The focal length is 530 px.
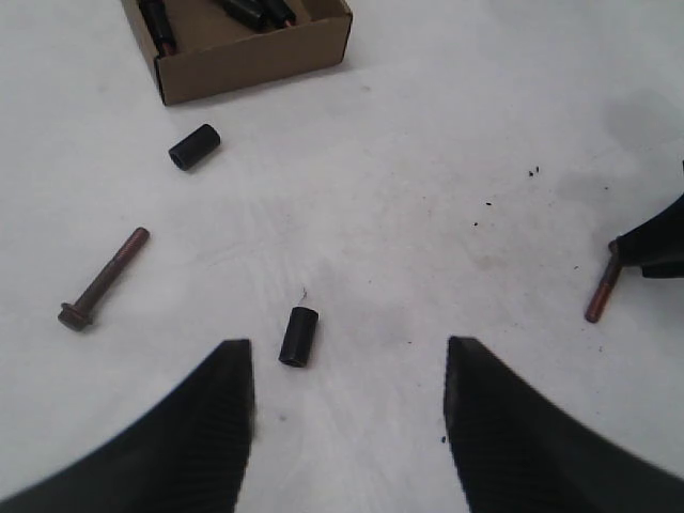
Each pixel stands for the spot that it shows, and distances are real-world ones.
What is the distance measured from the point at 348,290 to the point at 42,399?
0.187 metres

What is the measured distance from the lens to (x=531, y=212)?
40.5 cm

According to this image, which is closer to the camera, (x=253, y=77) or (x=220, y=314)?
(x=220, y=314)

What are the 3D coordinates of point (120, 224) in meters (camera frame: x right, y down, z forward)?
(-0.145, -0.006, 0.345)

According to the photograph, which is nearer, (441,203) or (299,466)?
(299,466)

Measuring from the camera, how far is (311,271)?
35.3 centimetres

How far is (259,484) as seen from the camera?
0.293m

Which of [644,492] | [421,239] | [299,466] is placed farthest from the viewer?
[421,239]

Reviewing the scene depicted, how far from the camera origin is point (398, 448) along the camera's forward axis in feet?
1.028

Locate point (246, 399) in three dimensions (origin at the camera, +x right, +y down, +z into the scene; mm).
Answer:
(-20, 34, 110)

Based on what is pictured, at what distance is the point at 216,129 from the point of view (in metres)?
0.389

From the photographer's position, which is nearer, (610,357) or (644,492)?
(644,492)

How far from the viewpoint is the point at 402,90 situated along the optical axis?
437 mm

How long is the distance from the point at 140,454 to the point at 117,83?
375 mm

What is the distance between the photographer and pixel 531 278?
38.0 cm

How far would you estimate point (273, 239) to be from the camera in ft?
1.177

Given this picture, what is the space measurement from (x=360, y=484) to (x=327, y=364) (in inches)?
2.72

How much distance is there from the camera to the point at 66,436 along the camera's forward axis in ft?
0.945

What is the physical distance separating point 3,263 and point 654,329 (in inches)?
17.02

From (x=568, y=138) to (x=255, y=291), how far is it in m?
0.290

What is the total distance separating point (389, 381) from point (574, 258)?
0.173 meters

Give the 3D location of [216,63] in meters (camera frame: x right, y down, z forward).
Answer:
(-0.089, -0.120, 0.373)

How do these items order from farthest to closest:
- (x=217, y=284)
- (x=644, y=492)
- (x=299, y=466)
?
(x=217, y=284), (x=299, y=466), (x=644, y=492)
